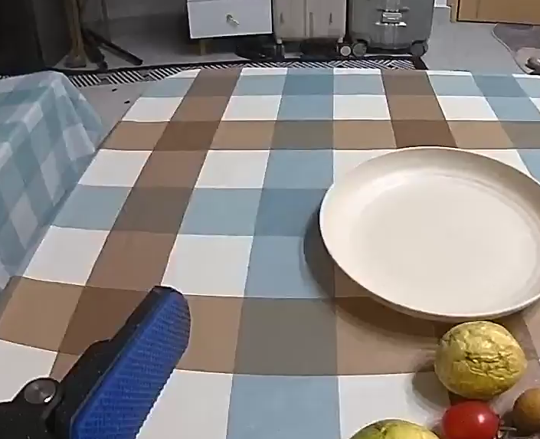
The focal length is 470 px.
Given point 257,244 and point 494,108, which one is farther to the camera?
point 494,108

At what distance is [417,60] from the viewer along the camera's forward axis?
176.9cm

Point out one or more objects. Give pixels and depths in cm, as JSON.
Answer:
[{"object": "cream plate", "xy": [445, 240], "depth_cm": 35.6}]

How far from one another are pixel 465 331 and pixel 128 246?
273 mm

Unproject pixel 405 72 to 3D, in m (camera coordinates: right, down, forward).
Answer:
(0.185, -0.205, 0.614)

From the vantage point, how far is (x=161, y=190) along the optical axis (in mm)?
446

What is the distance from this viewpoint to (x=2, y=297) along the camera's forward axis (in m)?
0.348

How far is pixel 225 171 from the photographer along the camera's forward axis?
46.1cm

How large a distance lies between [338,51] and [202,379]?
5.732ft

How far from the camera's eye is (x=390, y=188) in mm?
407

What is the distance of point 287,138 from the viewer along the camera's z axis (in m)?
0.500

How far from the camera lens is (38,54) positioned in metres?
1.839

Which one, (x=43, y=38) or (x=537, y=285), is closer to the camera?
(x=537, y=285)

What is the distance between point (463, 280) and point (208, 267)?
0.627ft

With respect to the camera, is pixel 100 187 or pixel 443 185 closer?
pixel 443 185

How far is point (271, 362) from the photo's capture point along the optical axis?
29.5cm

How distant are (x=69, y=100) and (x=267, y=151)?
666mm

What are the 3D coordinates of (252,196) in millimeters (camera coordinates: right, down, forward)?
(-16, -21, 429)
